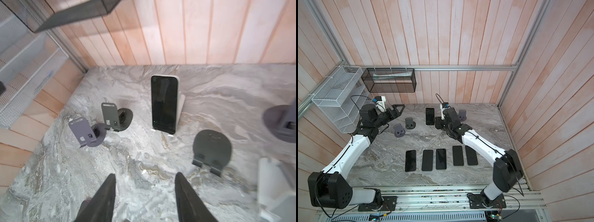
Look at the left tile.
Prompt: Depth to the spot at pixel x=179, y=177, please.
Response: 0.086 m

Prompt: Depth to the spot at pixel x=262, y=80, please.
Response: 0.348 m

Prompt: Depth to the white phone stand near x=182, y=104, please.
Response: 0.379 m

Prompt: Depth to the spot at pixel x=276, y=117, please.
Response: 0.294 m

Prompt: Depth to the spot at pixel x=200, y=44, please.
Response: 0.393 m

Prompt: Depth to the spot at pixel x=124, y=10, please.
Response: 0.394 m

